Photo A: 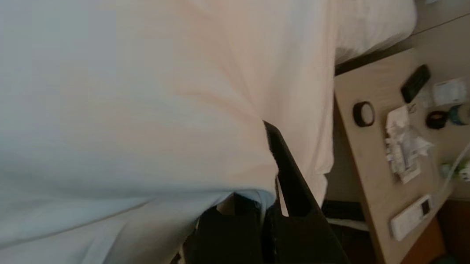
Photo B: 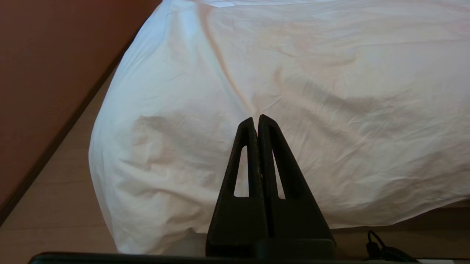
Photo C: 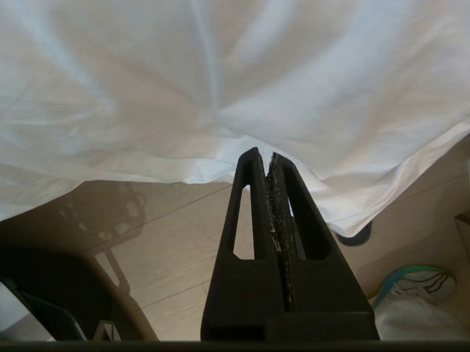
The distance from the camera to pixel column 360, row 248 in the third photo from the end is 0.812 m.
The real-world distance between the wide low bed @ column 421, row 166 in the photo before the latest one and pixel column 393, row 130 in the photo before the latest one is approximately 0.061 m.
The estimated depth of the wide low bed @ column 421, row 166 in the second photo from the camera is 0.326 m.
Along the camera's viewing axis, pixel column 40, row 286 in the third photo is 0.603 m out.
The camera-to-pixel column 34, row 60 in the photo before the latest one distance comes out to 1.141 m.
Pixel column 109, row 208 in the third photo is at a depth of 0.780 m.
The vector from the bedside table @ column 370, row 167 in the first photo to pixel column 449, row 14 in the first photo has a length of 0.508 m.
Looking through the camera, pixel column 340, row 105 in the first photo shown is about 0.598 m away.
